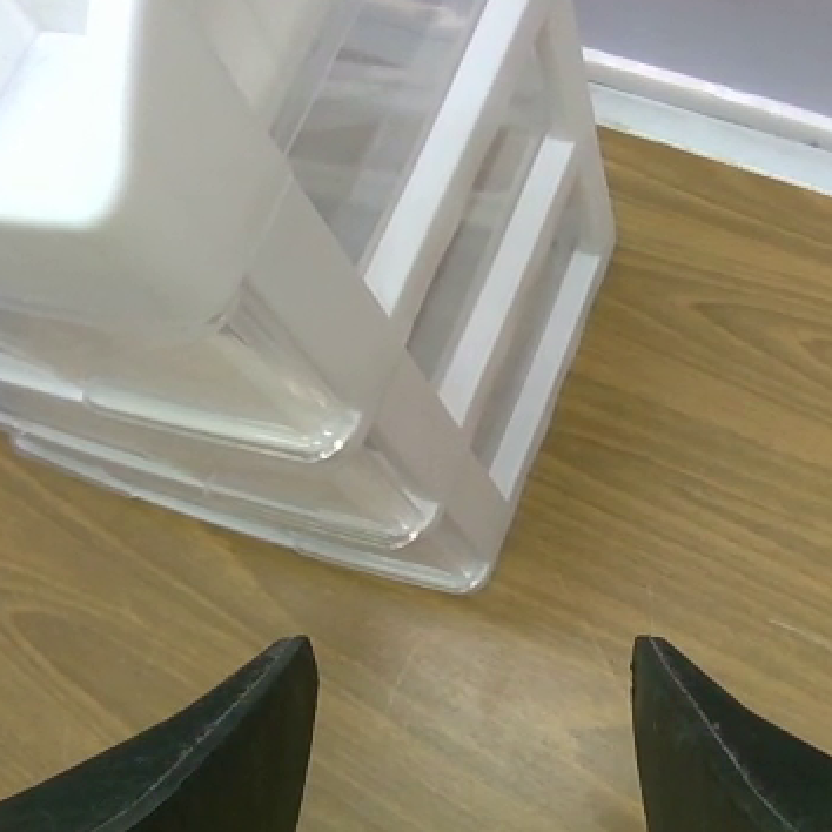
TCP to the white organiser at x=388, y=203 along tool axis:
0.131 m
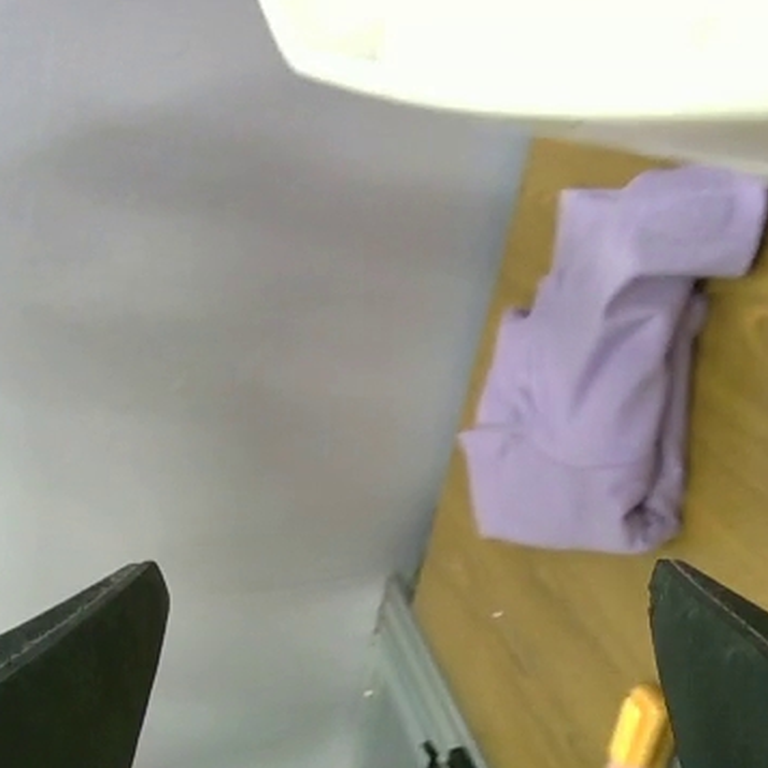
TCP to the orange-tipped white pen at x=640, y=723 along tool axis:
0.100 m
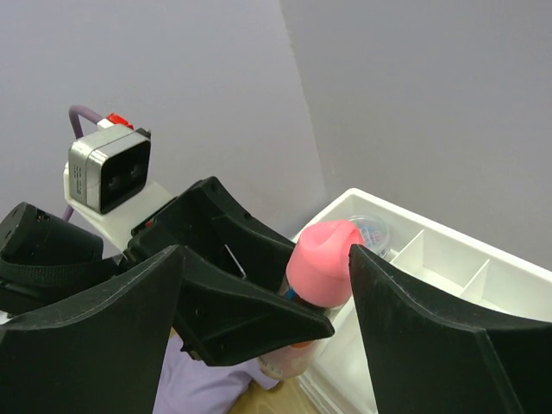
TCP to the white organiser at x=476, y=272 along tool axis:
0.072 m
